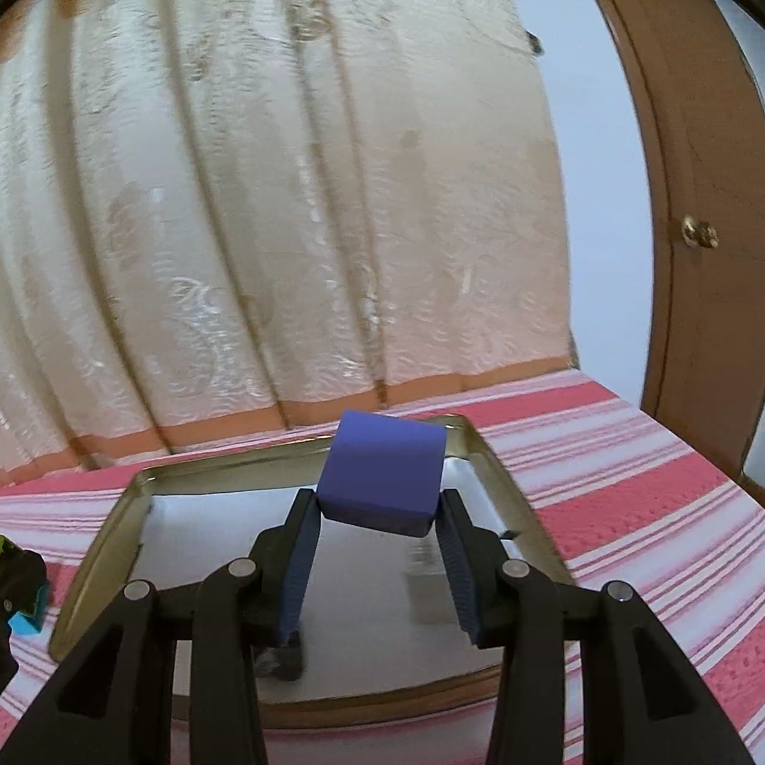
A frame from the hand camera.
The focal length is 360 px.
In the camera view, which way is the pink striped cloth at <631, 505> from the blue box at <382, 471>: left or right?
Right
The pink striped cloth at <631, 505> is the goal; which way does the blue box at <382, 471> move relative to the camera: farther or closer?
Farther
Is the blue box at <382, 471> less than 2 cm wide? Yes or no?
No
